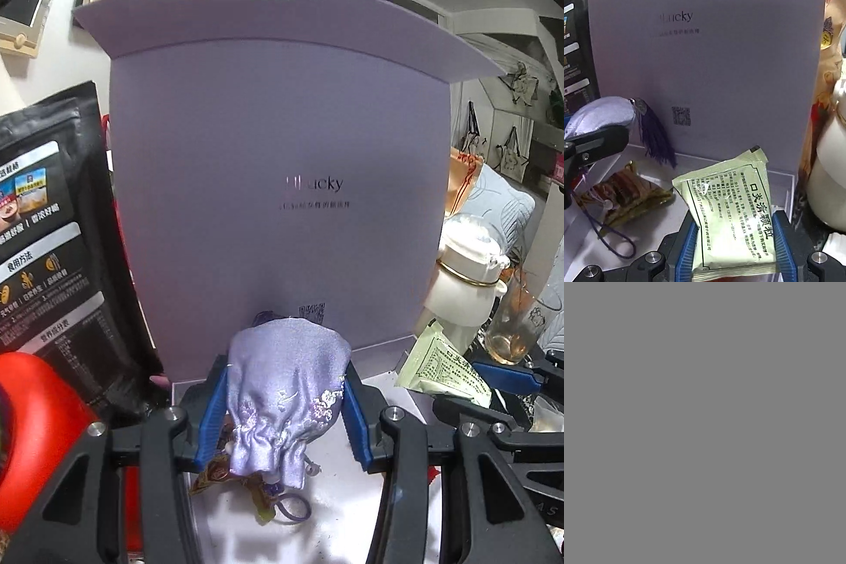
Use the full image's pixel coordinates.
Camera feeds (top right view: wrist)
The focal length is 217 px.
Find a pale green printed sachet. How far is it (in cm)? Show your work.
Pixel: (733, 217)
Edge pixels: (694, 219), (771, 209)
Apparent size = sqrt((771 - 694)^2 + (219 - 209)^2) = 78 px
Actual size: about 4.4 cm
Depth = focal length * actual size / apparent size = 217 * 4.4 / 78 = 12.2 cm
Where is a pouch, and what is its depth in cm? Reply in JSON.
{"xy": [600, 115], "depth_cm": 12.6}
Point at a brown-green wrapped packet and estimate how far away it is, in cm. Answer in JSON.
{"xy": [631, 196], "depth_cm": 19.9}
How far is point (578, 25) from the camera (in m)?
0.165
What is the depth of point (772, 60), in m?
0.142
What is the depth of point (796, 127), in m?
0.169
